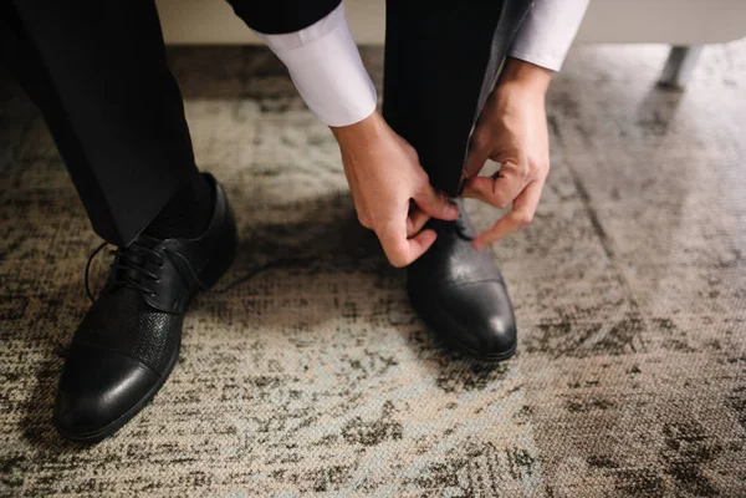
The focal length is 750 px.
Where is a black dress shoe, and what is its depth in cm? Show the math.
Location: (137, 325)
Endpoints: (65, 437), (224, 193)
Span in the image = sqrt((224 - 65)**2 + (437 - 193)**2) = 291 px
Physical span ~ 25.6 cm
Depth = focal length * physical span / span in the image = 750 * 25.6 / 291 = 66.0 cm
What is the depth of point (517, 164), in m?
0.600
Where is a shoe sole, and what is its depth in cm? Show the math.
Location: (169, 367)
Endpoints: (95, 442), (236, 235)
Span in the image = sqrt((236 - 95)**2 + (442 - 235)**2) = 250 px
Physical span ~ 20.9 cm
Depth = focal length * physical span / span in the image = 750 * 20.9 / 250 = 62.7 cm
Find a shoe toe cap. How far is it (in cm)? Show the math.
Location: (98, 391)
Endpoints: (56, 426), (139, 361)
Span in the image = sqrt((139 - 56)**2 + (426 - 361)**2) = 105 px
Physical span ~ 8.9 cm
Depth = focal length * physical span / span in the image = 750 * 8.9 / 105 = 63.6 cm
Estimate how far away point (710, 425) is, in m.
0.658
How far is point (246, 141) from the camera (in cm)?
89.5
